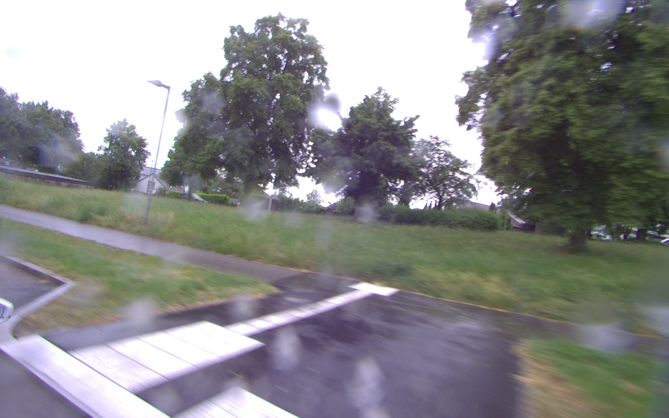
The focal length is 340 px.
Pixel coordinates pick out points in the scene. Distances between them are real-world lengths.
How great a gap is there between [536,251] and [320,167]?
38.7 feet

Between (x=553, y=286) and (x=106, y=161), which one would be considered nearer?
(x=553, y=286)

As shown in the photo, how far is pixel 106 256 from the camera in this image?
22.4 ft

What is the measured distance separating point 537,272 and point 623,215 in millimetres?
4929

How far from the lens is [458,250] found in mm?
12180

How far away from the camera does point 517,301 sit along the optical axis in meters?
7.43

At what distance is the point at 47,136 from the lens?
120ft

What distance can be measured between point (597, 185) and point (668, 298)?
20.2 ft

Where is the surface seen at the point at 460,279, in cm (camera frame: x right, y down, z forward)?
(306, 144, 844)

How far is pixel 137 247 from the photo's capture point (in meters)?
9.50

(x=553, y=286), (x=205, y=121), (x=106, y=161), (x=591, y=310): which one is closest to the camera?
(x=591, y=310)

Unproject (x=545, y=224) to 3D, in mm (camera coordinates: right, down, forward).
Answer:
(7517, 223, 12336)

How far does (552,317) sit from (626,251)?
10.8m

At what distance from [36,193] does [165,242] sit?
36.1ft

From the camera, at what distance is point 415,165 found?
746 inches

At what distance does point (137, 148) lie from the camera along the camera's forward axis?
45.0 meters

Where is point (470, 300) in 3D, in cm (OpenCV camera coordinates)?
(300, 177, 768)

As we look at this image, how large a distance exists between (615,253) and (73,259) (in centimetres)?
1638

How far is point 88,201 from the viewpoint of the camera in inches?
571

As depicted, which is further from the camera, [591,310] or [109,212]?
[109,212]

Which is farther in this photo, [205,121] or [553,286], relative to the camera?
[205,121]

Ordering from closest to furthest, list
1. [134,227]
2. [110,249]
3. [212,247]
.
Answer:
1. [110,249]
2. [212,247]
3. [134,227]

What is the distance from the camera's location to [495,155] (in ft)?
40.3
